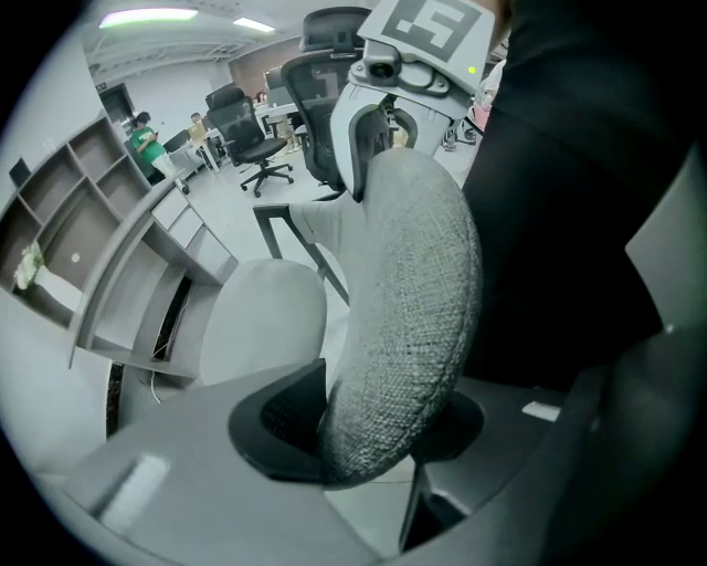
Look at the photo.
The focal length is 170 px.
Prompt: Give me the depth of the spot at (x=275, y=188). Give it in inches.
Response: 63.5 inches

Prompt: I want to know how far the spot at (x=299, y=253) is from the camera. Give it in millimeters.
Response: 1166 millimeters

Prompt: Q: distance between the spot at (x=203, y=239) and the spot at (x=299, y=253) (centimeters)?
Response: 63.9 centimeters

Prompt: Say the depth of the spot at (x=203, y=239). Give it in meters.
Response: 0.789 meters

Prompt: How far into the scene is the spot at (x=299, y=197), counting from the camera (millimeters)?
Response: 1481 millimeters

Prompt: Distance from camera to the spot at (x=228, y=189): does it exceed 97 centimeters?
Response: Yes

